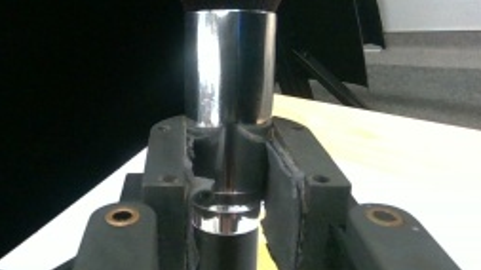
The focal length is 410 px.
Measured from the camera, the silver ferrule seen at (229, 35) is 90 millimetres away.
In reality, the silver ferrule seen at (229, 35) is 20 millimetres wide.
